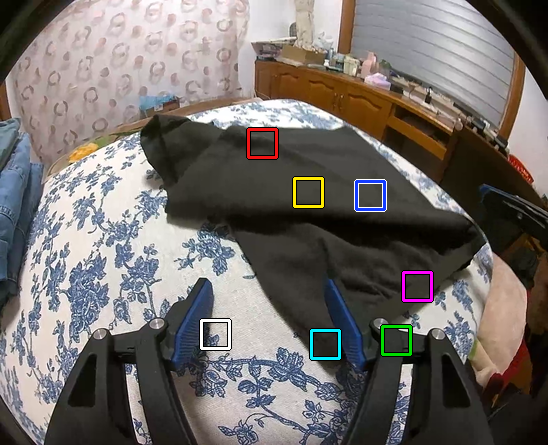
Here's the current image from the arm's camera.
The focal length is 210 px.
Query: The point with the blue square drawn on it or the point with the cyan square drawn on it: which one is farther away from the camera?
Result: point with the blue square drawn on it
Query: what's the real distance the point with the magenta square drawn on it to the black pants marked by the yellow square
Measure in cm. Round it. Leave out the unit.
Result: 11
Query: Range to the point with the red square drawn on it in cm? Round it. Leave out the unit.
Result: 17
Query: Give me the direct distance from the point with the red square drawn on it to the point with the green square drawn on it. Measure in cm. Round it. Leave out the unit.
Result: 17
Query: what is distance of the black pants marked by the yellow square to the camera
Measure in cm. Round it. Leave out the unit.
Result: 15
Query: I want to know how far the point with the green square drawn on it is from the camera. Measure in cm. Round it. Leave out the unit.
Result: 6
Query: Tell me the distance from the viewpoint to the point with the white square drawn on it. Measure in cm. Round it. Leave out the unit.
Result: 11
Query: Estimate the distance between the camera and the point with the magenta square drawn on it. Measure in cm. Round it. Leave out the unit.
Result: 12
